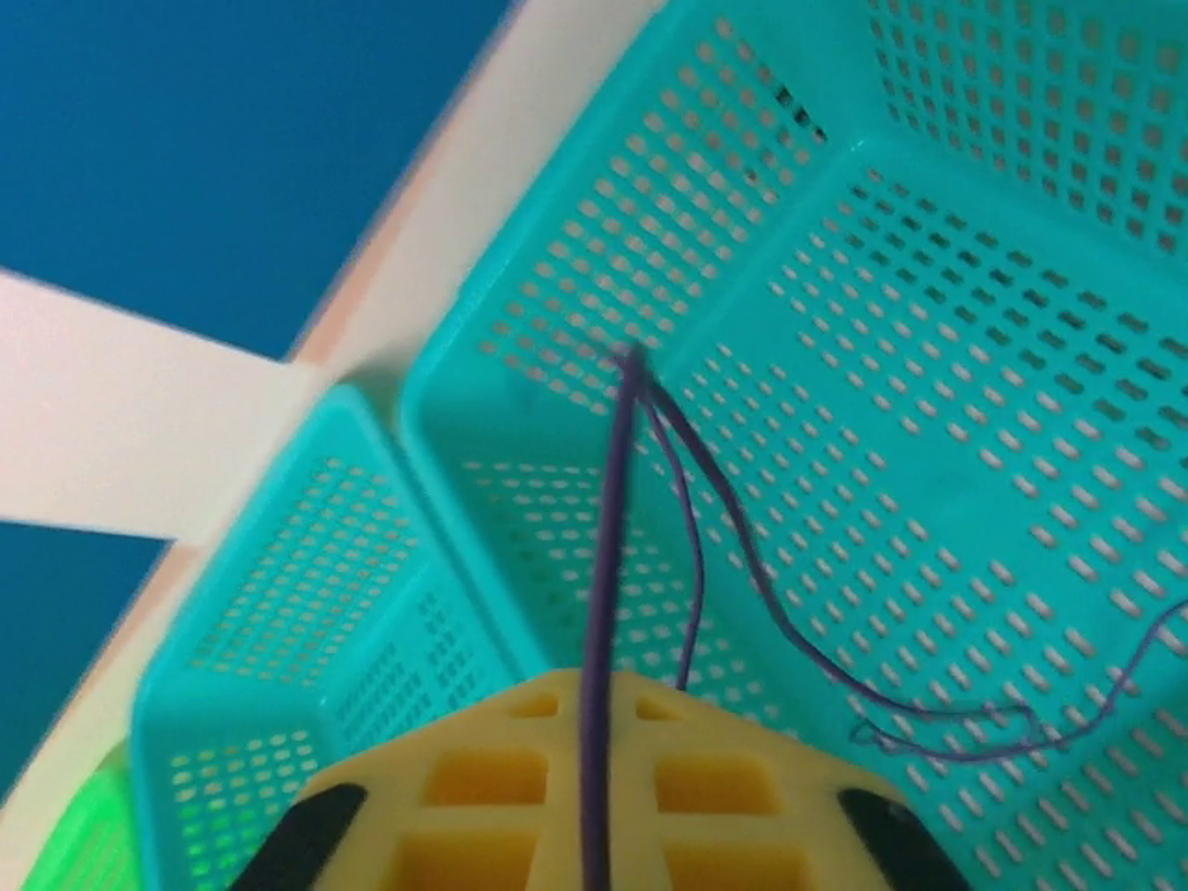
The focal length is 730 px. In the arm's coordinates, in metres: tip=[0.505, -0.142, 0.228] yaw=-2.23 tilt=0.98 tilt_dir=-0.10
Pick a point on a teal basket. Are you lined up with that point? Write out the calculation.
Teal basket: at (884, 231)
Going straight down, the gripper lands at: (971, 691)
Gap right in the picture ≈ -0.007 m
Gap up in the picture ≈ 0.185 m
Picture right, in the arm's axes = (cos(yaw), sin(yaw)) = (cos(-2.23), sin(-2.23)) = (-0.612, -0.790)
Picture up, in the arm's axes = (-sin(yaw), cos(yaw)) = (0.790, -0.612)
Move = gap right * picture right + gap up * picture up = -0.007 * (-0.612, -0.790) + 0.185 * (0.790, -0.612) = (0.150, -0.108) m
Target = tip + move = (0.505, -0.142) + (0.150, -0.108) = (0.655, -0.250) m
Length of the move = sqrt(0.150^2 + (-0.108)^2) = 0.185 m
Lined up (within 0.02 m)? 0.185 >= 0.02, so no
